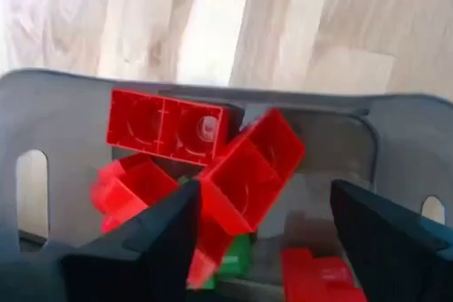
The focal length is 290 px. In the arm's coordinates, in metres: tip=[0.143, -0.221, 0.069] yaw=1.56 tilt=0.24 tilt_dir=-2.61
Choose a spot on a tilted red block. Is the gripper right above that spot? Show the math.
Tilted red block: at (247, 177)
Going straight down, the gripper lands at: (265, 177)
Gap right in the image: about -0.008 m
Gap up in the image: about 0.001 m
Image right, in the arm's axes = (cos(yaw), sin(yaw)) = (cos(1.56), sin(1.56)) = (0.011, 1.000)
Image up, in the arm's axes = (-sin(yaw), cos(yaw)) = (-1.000, 0.011)
Move = gap right * image right + gap up * image up = -0.008 * (0.011, 1.000) + 0.001 * (-1.000, 0.011) = (-0.001, -0.008) m
Goal = tip + move = (0.143, -0.221) + (-0.001, -0.008) = (0.142, -0.229) m
Length of the move = sqrt((-0.001)^2 + (-0.008)^2) = 0.008 m
Lined up (within 0.02 m)? 0.008 < 0.02, so yes
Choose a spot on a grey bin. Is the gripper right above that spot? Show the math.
Grey bin: at (55, 96)
Going straight down, the gripper lands at: (265, 177)
Gap right in the image: about -0.117 m
Gap up in the image: about 0.038 m
Image right, in the arm's axes = (cos(yaw), sin(yaw)) = (cos(1.56), sin(1.56)) = (0.011, 1.000)
Image up, in the arm's axes = (-sin(yaw), cos(yaw)) = (-1.000, 0.011)
Move = gap right * image right + gap up * image up = -0.117 * (0.011, 1.000) + 0.038 * (-1.000, 0.011) = (-0.039, -0.117) m
Goal = tip + move = (0.143, -0.221) + (-0.039, -0.117) = (0.104, -0.338) m
Length of the move = sqrt((-0.039)^2 + (-0.117)^2) = 0.123 m
Lined up (within 0.02 m)? 0.123 >= 0.02, so no
